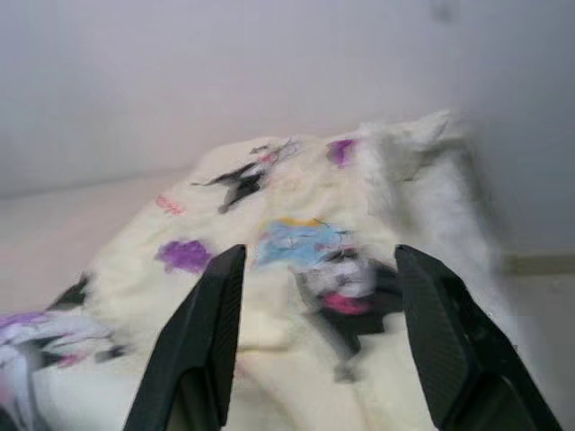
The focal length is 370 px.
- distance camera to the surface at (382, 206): 0.461 metres
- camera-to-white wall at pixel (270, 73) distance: 0.808 metres
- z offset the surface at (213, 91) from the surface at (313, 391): 0.571 metres
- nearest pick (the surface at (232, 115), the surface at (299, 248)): the surface at (299, 248)
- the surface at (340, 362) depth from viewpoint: 0.287 metres
